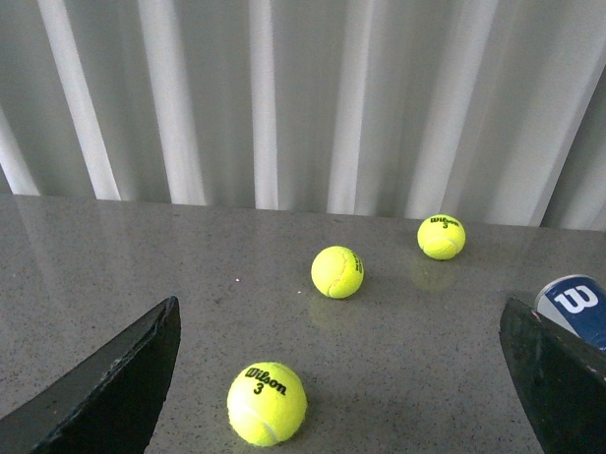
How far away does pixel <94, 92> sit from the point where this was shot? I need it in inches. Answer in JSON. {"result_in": 23.6}
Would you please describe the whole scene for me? Yellow-green tennis balls rest on a dark grey, speckled surface, with a blue object marked with a white W at the right edge. Pale, pleated curtain-like material hangs across the background. Two dark gripper fingers reach in from the left and right sides of the view.
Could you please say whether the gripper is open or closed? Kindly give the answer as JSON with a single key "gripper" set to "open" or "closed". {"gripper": "open"}
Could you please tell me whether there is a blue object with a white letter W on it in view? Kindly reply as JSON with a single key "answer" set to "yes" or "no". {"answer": "yes"}
